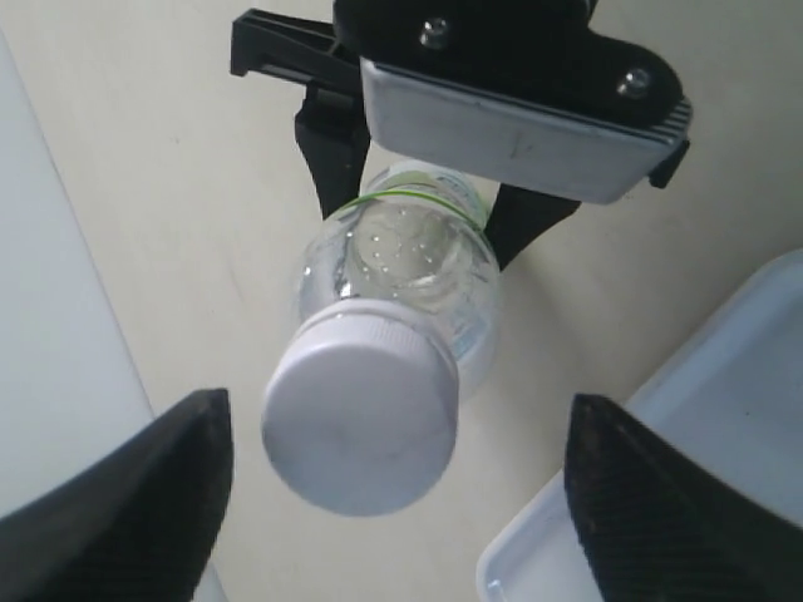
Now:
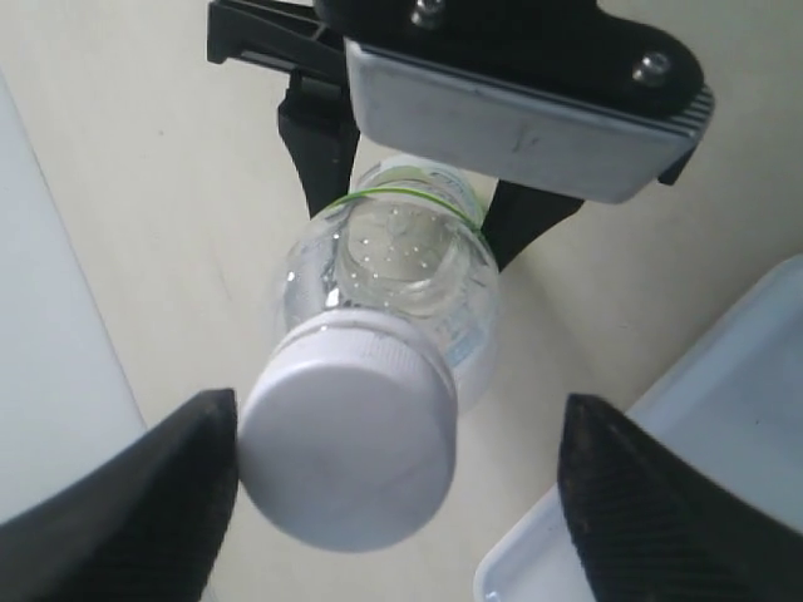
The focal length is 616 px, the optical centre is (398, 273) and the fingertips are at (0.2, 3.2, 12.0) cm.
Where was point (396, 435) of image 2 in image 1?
[403, 406]
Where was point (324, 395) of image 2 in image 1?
[340, 370]
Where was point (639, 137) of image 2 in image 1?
[623, 144]
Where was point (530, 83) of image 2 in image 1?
[527, 94]
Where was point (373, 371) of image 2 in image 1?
[383, 351]
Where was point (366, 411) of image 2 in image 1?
[378, 385]
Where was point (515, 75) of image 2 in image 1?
[513, 88]
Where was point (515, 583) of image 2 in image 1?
[516, 573]
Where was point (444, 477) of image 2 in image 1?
[447, 445]
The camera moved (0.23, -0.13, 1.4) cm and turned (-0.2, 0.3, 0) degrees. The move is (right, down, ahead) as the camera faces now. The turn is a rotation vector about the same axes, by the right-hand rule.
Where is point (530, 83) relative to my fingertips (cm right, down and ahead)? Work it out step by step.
Same point in image 1: (527, 94)
Lens distortion: small
With the camera's turn undone = (527, 94) rotated by (0.2, -0.3, 0) degrees = (524, 92)
Parallax in y = 92 - 83 = 9 px, too small to triangulate
Depth ~ 11.1 cm
Right of the camera = (x - centre x) * depth / focal length = (530 - 398) * 11.1 / 616 = 2.4 cm
Down from the camera = (y - centre y) * depth / focal length = (83 - 273) * 11.1 / 616 = -3.4 cm
Offset = (right, down, depth) - fingertips = (2.4, -3.4, 11.1) - (0.2, 3.2, 12.0) = (2.2, -6.6, -0.9) cm
Between the fingers? no
